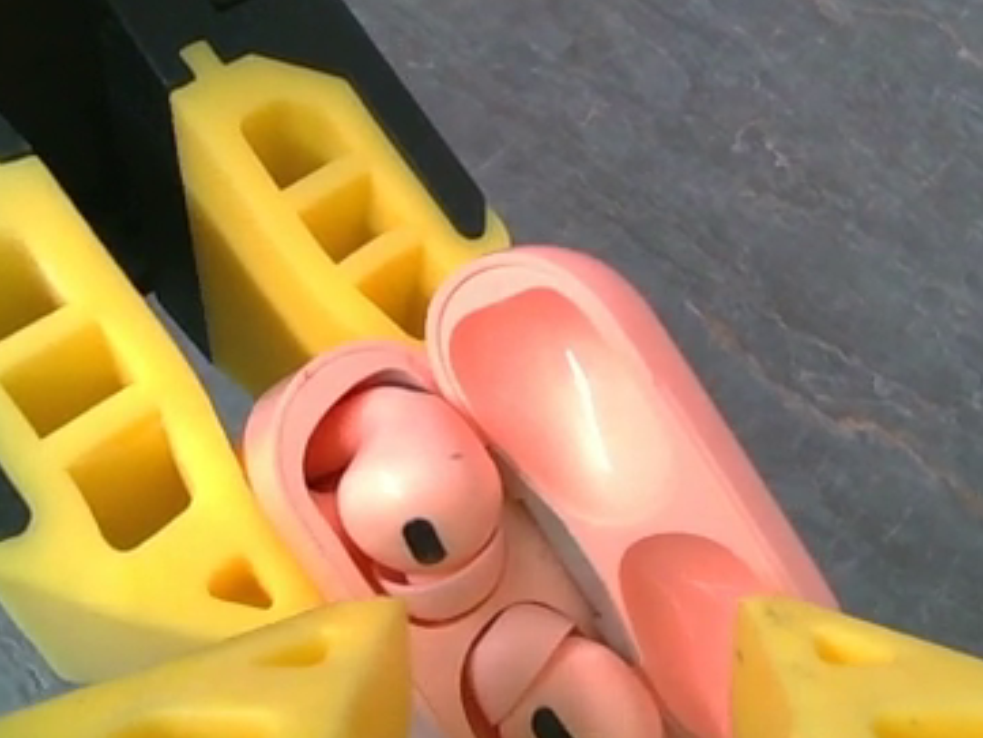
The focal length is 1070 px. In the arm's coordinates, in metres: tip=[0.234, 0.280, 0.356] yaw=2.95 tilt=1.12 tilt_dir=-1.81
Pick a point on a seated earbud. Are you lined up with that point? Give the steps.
Seated earbud: at (573, 714)
Spot straight below the gripper: (561, 679)
Gap right in the picture ~ 0.002 m
Gap up in the picture ~ -0.003 m
Picture right, in the arm's axes = (cos(yaw), sin(yaw)) = (cos(2.95), sin(2.95)) = (-0.982, 0.190)
Picture up, in the arm's axes = (-sin(yaw), cos(yaw)) = (-0.190, -0.982)
Move = gap right * picture right + gap up * picture up = 0.002 * (-0.982, 0.190) + (-0.003) * (-0.190, -0.982) = (-0.001, 0.003) m
New position = tip + move = (0.234, 0.280) + (-0.001, 0.003) = (0.233, 0.283) m
Distance to move = sqrt((-0.001)**2 + 0.003**2) = 0.003 m
Lined up (within 0.02 m)? 0.003 < 0.02, so yes
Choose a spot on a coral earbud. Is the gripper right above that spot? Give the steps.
Coral earbud: at (423, 491)
Spot straight below the gripper: (561, 679)
Gap right in the picture ~ -0.013 m
Gap up in the picture ~ 0.012 m
Picture right, in the arm's axes = (cos(yaw), sin(yaw)) = (cos(2.95), sin(2.95)) = (-0.982, 0.190)
Picture up, in the arm's axes = (-sin(yaw), cos(yaw)) = (-0.190, -0.982)
Move = gap right * picture right + gap up * picture up = -0.013 * (-0.982, 0.190) + 0.012 * (-0.190, -0.982) = (0.010, -0.014) m
New position = tip + move = (0.234, 0.280) + (0.010, -0.014) = (0.244, 0.266) m
Distance to move = sqrt(0.010**2 + (-0.014)**2) = 0.017 m
Lined up (within 0.02 m)? 0.017 < 0.02, so yes
